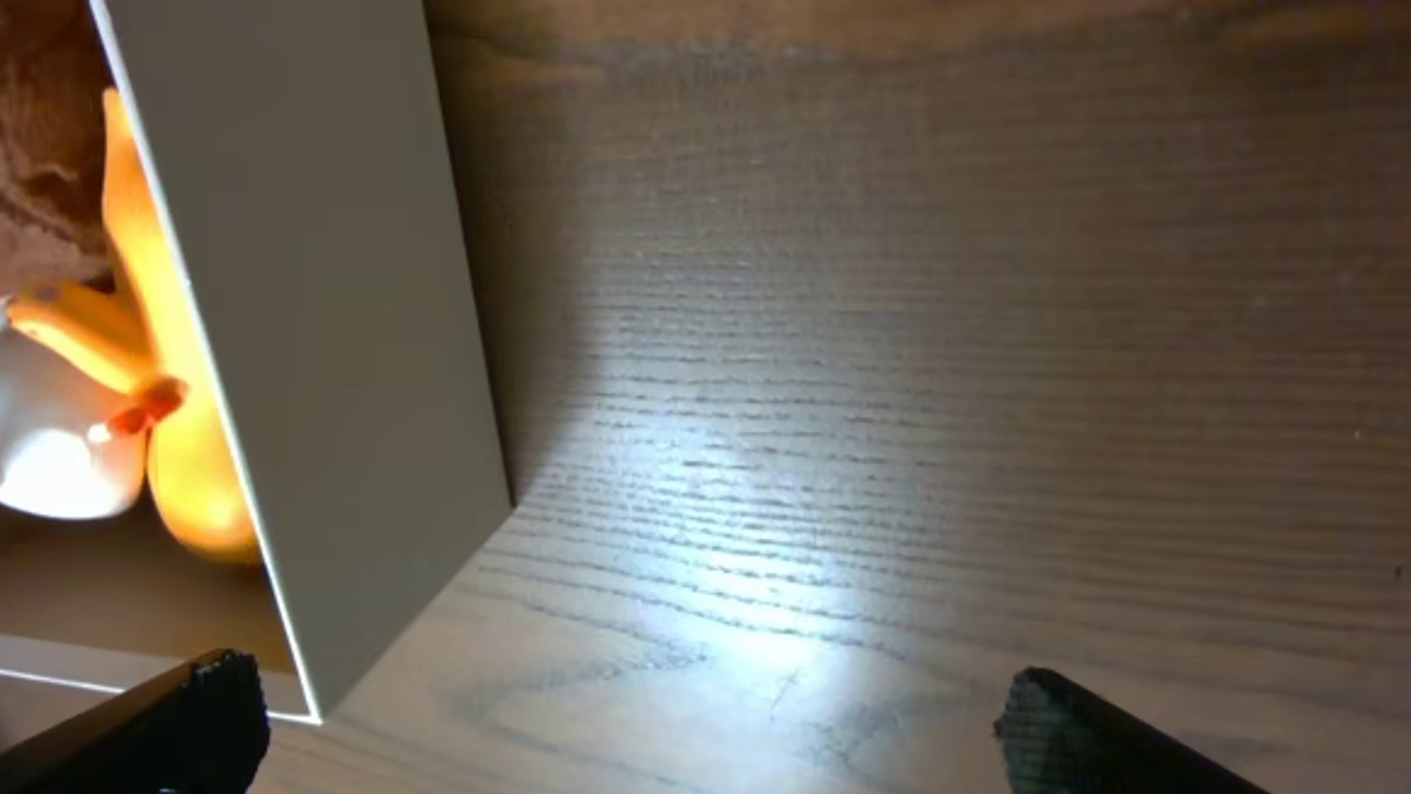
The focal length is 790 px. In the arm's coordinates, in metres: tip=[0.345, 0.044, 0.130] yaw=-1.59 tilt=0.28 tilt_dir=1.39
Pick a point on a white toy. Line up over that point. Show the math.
White toy: at (15, 409)
Where the gripper would land: (766, 377)
Error right in the image ≈ -0.177 m
Error up in the image ≈ 0.000 m
Image right, in the arm's axes = (cos(yaw), sin(yaw)) = (cos(-1.59), sin(-1.59)) = (-0.019, -1.000)
Image up, in the arm's axes = (-sin(yaw), cos(yaw)) = (1.000, -0.019)
Move = error right × image right + error up × image up = -0.177 × (-0.019, -1.000) + 0.000 × (1.000, -0.019) = (0.003, 0.177) m
New position = tip + move = (0.345, 0.044) + (0.003, 0.177) = (0.348, 0.221) m
Length of the move = √(0.003² + 0.177²) = 0.177 m
Lined up before moving (within 0.02 m)? 0.177 ≥ 0.02, so no
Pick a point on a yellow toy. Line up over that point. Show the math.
Yellow toy: at (86, 324)
Where the gripper would land: (766, 377)
Error right in the image ≈ -0.162 m
Error up in the image ≈ 0.019 m
Image right, in the arm's axes = (cos(yaw), sin(yaw)) = (cos(-1.59), sin(-1.59)) = (-0.019, -1.000)
Image up, in the arm's axes = (-sin(yaw), cos(yaw)) = (1.000, -0.019)
Move = error right × image right + error up × image up = -0.162 × (-0.019, -1.000) + 0.019 × (1.000, -0.019) = (0.022, 0.162) m
New position = tip + move = (0.345, 0.044) + (0.022, 0.162) = (0.367, 0.206) m
Length of the move = √(0.022² + 0.162²) = 0.163 m
Lined up before moving (within 0.02 m)? 0.163 ≥ 0.02, so no
